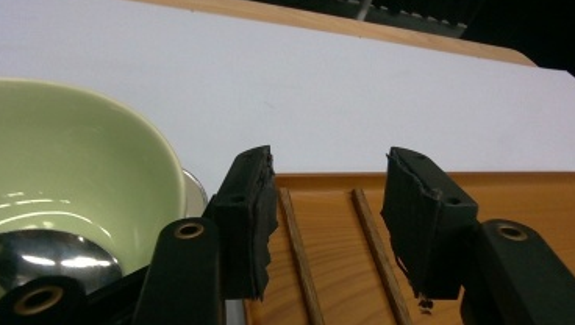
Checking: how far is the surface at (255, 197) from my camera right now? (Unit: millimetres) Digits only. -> 82
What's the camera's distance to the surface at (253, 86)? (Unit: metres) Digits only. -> 0.290
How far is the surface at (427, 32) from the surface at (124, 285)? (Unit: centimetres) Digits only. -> 242.0
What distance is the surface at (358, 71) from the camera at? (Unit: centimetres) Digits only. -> 35.6
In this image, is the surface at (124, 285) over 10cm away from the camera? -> Nope.
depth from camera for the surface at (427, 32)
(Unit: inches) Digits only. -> 83.9
